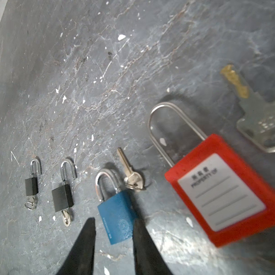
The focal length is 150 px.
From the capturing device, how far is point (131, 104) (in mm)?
144

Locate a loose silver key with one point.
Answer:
[260,114]

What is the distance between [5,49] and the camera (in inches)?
14.43

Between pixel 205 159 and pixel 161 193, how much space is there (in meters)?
0.05

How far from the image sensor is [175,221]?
121 mm

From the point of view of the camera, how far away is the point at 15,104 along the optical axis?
32.0 cm

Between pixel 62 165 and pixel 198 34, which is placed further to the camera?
pixel 62 165

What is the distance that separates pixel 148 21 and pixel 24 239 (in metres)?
0.40

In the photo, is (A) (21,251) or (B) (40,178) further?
(A) (21,251)

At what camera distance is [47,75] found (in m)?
0.23

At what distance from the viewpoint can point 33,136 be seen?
0.26 metres

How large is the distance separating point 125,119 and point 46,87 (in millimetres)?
177

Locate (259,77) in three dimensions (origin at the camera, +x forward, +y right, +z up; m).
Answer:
(0.098, 0.067, 0.032)

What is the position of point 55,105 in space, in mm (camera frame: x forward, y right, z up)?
(220, -126, 47)

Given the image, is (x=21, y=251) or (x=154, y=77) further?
(x=21, y=251)

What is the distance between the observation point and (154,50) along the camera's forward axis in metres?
0.13

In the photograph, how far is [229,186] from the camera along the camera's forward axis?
0.09 m

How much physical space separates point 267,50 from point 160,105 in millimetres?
63
